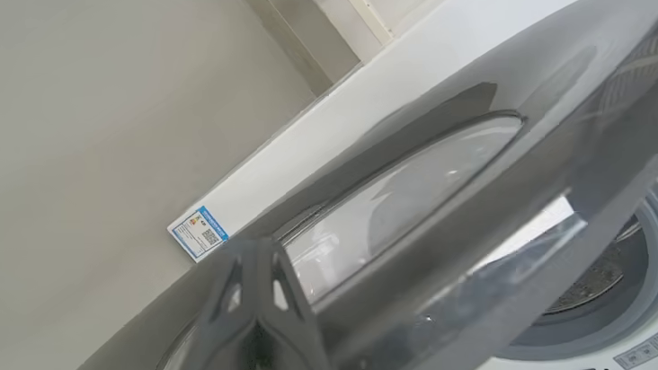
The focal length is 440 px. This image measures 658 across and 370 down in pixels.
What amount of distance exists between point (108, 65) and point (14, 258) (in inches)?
15.03

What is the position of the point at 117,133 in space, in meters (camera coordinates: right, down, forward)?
(-0.360, -0.089, 0.703)

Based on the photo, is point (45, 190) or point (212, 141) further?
point (212, 141)

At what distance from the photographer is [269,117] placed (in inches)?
39.79

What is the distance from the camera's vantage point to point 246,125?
3.120 ft

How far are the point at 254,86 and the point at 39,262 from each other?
24.48 inches

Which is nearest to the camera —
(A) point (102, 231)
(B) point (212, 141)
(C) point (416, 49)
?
(C) point (416, 49)

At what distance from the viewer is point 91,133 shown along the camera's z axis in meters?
0.66

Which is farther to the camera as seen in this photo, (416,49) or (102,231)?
(102,231)

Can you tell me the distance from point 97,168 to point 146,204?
10.0 centimetres

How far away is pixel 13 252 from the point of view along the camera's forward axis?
1.697 ft

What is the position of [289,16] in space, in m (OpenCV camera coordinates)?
(-0.100, -0.428, 1.101)

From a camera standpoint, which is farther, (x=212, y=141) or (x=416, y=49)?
(x=212, y=141)

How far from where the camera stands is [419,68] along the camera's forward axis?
1.481ft

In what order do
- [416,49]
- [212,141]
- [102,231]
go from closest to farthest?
[416,49] < [102,231] < [212,141]

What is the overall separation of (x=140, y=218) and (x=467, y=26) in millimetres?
544

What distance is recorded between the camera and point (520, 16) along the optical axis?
1.366 feet

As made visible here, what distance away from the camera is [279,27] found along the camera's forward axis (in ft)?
3.61

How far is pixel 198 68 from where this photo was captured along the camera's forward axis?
2.961 feet

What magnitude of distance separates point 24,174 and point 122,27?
36.7 cm

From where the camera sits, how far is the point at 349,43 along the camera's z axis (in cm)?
122.1

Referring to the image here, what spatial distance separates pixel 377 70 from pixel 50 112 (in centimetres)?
50.5

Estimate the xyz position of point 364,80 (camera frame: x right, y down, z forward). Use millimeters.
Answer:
(36, -110, 471)
